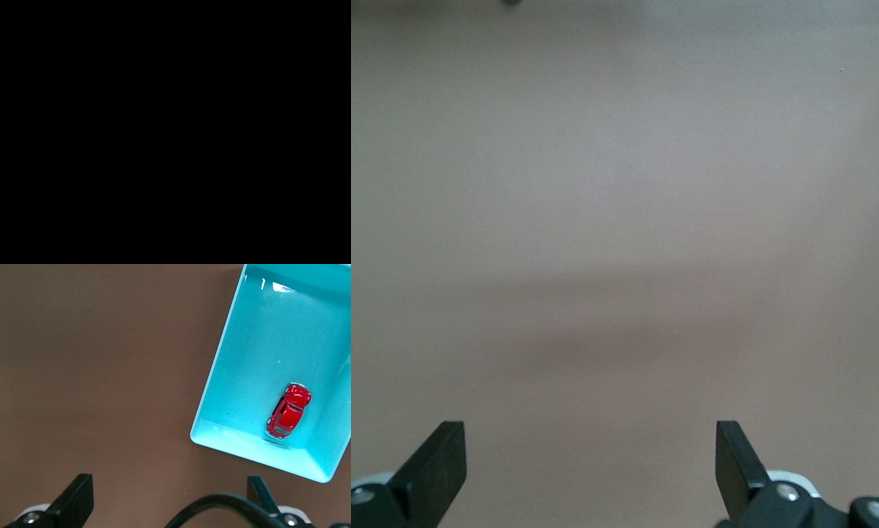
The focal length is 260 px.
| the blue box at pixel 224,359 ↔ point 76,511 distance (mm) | 401 |
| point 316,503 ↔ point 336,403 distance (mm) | 221 |
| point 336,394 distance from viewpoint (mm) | 460 |
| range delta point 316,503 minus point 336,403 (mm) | 76 |
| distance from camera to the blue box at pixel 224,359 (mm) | 488 |
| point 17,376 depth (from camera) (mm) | 535 |
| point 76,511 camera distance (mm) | 133 |
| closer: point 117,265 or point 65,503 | point 65,503 |
